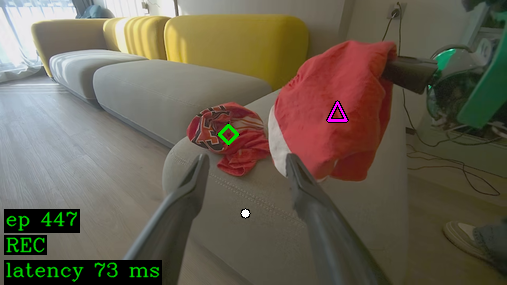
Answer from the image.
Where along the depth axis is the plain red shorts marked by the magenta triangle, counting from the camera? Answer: 6.7 inches
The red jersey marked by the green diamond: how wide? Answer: 6.5 inches
